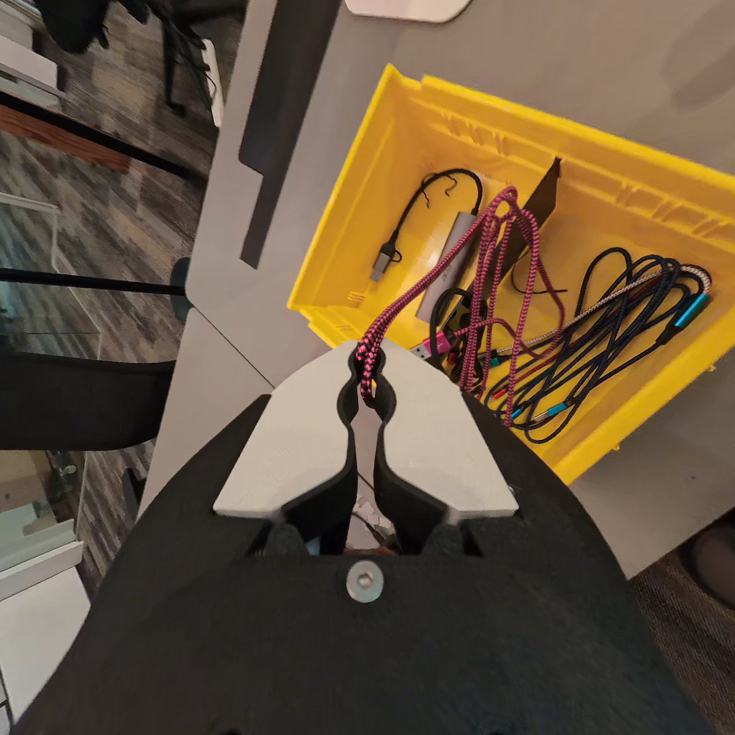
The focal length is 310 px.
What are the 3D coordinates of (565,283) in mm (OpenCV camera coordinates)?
(173, -74, 269)

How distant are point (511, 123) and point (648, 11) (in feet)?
0.494

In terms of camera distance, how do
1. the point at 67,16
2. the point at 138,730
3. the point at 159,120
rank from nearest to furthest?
the point at 138,730 → the point at 67,16 → the point at 159,120

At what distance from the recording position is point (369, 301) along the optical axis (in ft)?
1.245

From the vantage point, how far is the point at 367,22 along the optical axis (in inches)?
13.55

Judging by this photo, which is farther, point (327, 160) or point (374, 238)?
point (327, 160)

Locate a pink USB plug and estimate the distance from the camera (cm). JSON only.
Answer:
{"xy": [443, 342], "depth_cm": 23.7}

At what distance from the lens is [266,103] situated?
17.32 inches

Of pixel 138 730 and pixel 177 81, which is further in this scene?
pixel 177 81

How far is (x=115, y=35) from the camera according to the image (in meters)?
2.008

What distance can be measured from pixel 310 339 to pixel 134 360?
8.417 feet

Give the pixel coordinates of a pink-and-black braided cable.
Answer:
(401, 302)

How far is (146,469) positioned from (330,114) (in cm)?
294.7

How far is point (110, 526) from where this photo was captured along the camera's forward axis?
310.3cm

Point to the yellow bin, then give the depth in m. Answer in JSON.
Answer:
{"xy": [358, 214], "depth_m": 0.299}

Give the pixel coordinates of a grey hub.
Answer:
[447, 270]

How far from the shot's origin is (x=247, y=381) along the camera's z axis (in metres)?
0.544

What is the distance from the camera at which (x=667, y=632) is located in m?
0.798

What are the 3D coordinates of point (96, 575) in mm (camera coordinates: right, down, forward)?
(-3094, 2373, 3517)

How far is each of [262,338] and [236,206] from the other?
219 millimetres

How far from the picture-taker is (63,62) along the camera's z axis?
8.135ft
